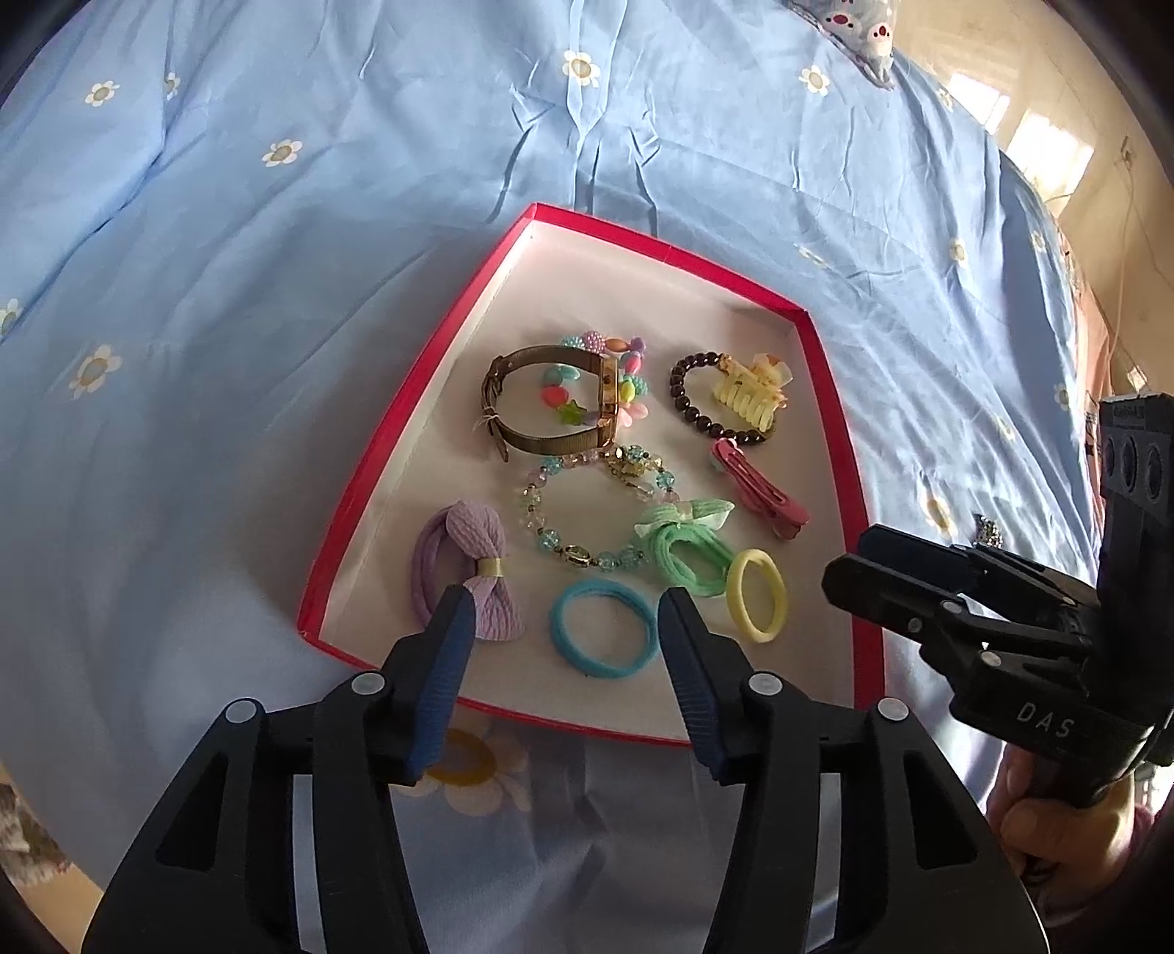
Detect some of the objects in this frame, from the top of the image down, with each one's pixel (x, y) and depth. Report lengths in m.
1. red and white box: [556, 274], 0.258 m
2. colorful bead bracelet: [554, 392], 0.203 m
3. yellow hair claw clip: [754, 392], 0.208 m
4. dark brown bead bracelet: [703, 423], 0.216 m
5. colorful bead bracelet: [629, 464], 0.191 m
6. green bow hair tie: [711, 514], 0.170 m
7. red hair clip: [786, 516], 0.185 m
8. yellow hair tie: [489, 567], 0.144 m
9. yellow hair tie: [738, 612], 0.157 m
10. blue hair tie: [560, 640], 0.144 m

